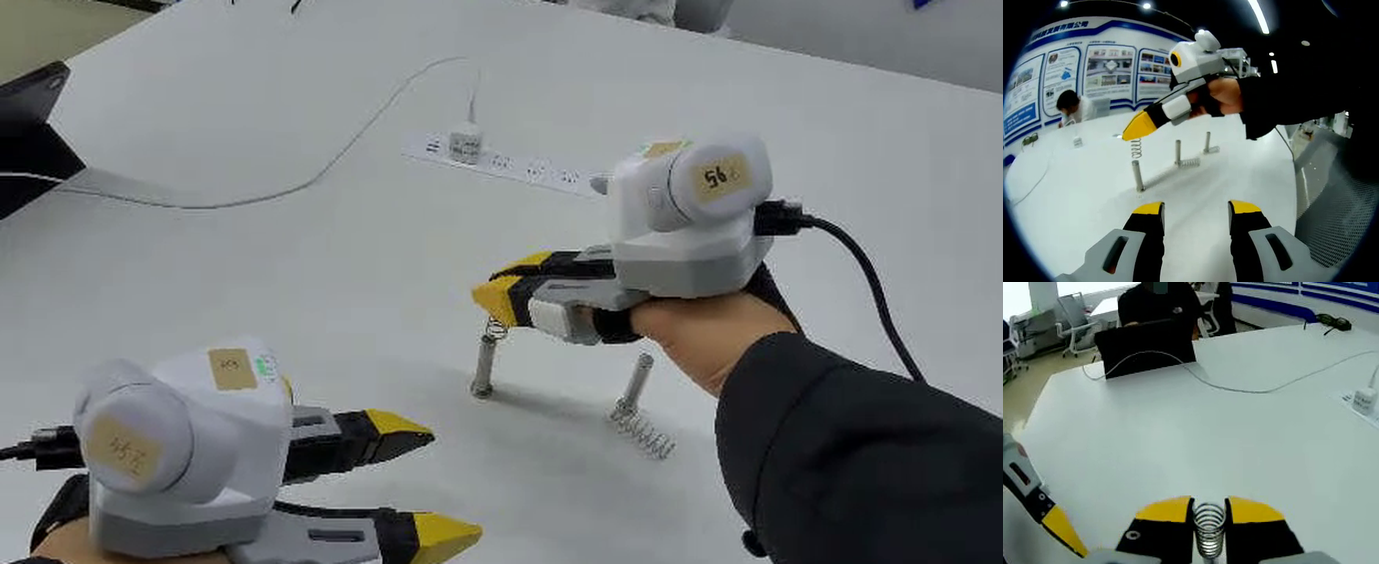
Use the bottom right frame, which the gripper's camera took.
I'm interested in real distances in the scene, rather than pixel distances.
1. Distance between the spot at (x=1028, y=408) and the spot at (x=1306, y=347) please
2.625m.
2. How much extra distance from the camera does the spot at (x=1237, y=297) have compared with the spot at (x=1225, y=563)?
3.510m.
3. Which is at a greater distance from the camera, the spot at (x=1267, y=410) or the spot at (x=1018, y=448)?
The spot at (x=1267, y=410).
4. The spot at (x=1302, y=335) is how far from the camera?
0.678m.
